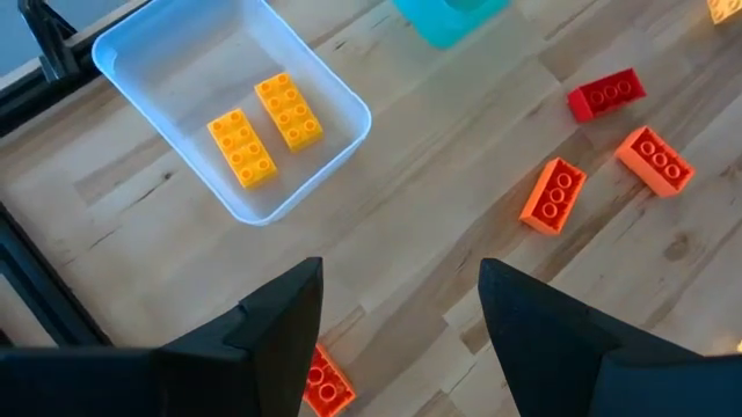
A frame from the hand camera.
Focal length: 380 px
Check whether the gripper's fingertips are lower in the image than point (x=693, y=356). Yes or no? No.
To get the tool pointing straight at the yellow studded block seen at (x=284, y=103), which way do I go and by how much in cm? Before approaching the yellow studded block seen at (x=284, y=103), the arm must first move 8.9 cm left and 3.2 cm up.
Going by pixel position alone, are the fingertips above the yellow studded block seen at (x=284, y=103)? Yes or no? No.
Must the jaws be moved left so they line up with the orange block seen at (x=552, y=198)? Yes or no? No
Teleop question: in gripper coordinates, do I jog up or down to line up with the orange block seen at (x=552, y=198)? For pointing at the orange block seen at (x=552, y=198), the required vertical shift in the end effector's frame is down.
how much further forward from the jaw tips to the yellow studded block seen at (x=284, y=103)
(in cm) Only counting the approach direction, the yellow studded block seen at (x=284, y=103) is forward of the fingertip plane by 24.6 cm.
